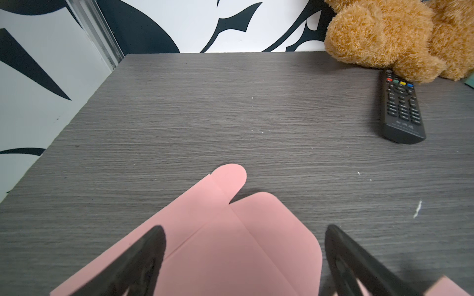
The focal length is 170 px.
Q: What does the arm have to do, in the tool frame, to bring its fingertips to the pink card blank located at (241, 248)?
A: Left: 0.1 cm; down: 5.4 cm; forward: 2.8 cm.
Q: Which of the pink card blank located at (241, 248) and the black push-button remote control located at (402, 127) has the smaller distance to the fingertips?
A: The pink card blank.
